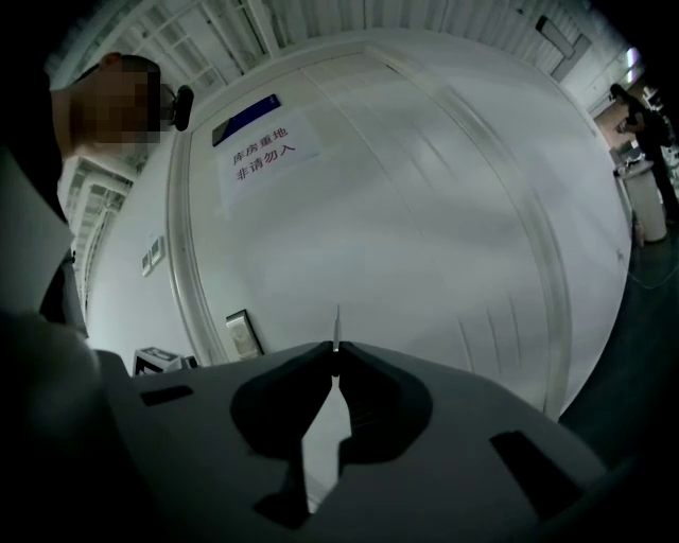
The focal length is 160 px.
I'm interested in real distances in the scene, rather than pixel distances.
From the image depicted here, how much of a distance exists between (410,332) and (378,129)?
503 millimetres

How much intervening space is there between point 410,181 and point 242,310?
50.1cm

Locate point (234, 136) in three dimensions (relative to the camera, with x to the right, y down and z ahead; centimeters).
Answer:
(-35.9, -45.3, 39.9)

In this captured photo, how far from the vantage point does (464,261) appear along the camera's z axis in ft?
0.976

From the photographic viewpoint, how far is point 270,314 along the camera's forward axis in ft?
1.131

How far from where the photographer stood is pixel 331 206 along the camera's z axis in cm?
34.2

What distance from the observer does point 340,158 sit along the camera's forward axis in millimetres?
347

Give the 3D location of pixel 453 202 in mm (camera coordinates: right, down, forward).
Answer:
(262, -151, 307)

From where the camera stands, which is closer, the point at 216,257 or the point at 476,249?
the point at 476,249

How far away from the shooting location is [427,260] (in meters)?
0.309

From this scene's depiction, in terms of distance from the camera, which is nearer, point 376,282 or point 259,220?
point 376,282

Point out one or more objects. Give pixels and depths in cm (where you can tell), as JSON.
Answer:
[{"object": "key", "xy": [336, 329]}, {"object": "lock plate", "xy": [245, 331], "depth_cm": 33.9}, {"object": "printed notice", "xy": [261, 147], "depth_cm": 37.9}]

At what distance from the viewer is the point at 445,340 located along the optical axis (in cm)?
29.2

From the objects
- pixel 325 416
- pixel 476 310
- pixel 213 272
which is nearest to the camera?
pixel 476 310

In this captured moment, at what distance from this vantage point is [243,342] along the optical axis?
13.33 inches

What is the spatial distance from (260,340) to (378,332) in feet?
0.905

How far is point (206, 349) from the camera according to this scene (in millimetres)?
346

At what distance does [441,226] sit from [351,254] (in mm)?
208
